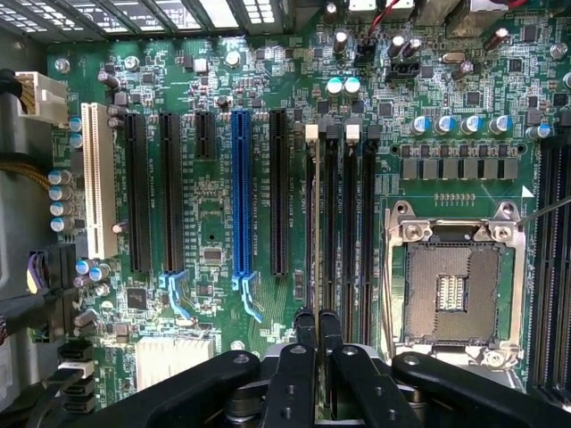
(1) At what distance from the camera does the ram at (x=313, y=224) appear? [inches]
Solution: 7.8 inches from the camera.
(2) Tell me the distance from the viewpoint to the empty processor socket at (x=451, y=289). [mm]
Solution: 194 millimeters from the camera.
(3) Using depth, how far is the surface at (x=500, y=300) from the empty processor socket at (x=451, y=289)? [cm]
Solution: Estimated: 2.7 centimeters.
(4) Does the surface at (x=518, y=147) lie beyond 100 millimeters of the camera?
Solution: Yes
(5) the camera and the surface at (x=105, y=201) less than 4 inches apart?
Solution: No
